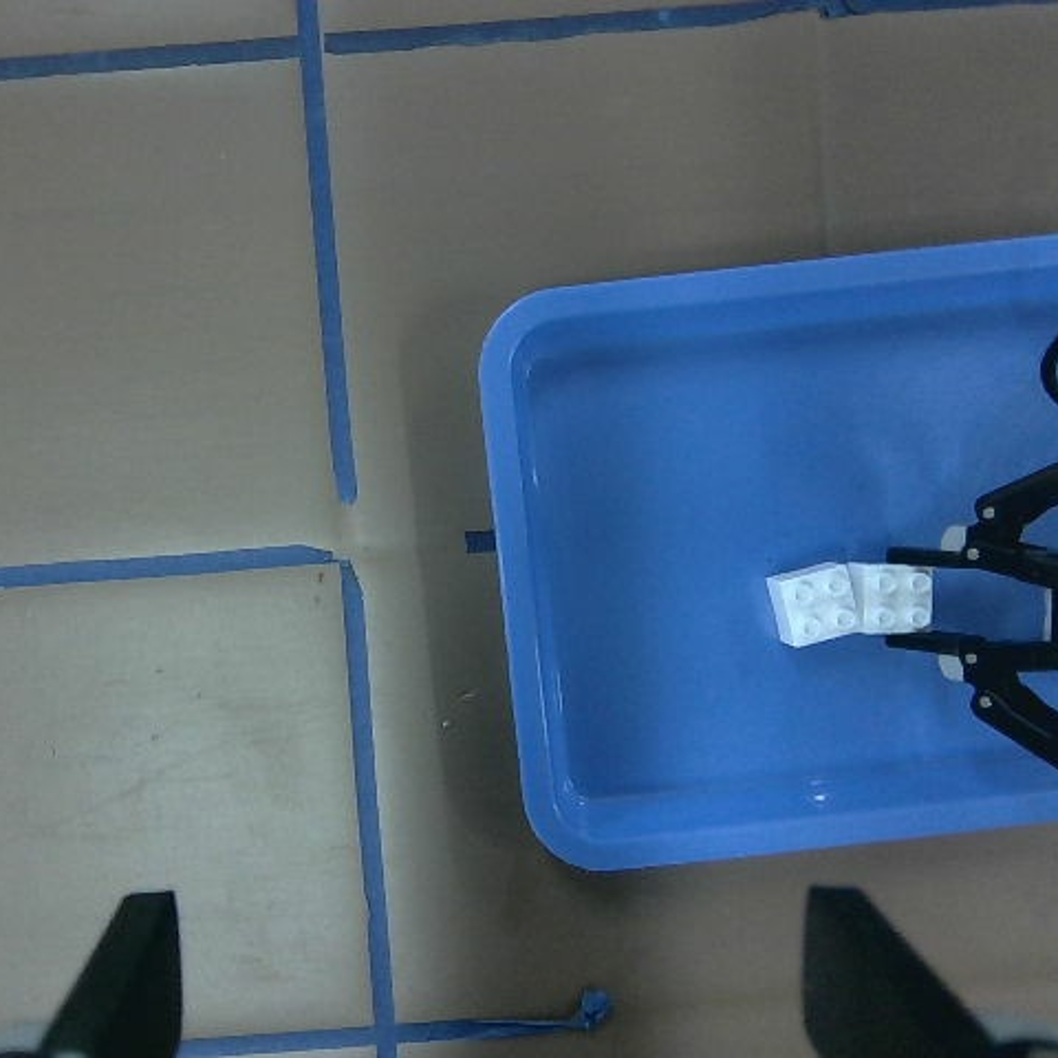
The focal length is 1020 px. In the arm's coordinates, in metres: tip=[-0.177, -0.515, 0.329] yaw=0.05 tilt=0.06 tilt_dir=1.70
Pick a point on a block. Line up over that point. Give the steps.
Block: at (816, 607)
Where the gripper would land: (448, 620)
Offset right in the image ≈ 0.171 m
Offset up in the image ≈ 0.007 m
Image right, in the arm's axes = (cos(yaw), sin(yaw)) = (cos(0.05), sin(0.05)) = (0.999, 0.050)
Image up, in the arm's axes = (-sin(yaw), cos(yaw)) = (-0.050, 0.999)
Move = offset right × image right + offset up × image up = 0.171 × (0.999, 0.050) + 0.007 × (-0.050, 0.999) = (0.170, 0.016) m
New position = tip + move = (-0.177, -0.515) + (0.170, 0.016) = (-0.007, -0.499) m
Length of the move = √(0.170² + 0.016²) = 0.171 m
Lined up before the move (within 0.02 m)? 0.171 ≥ 0.02, so no
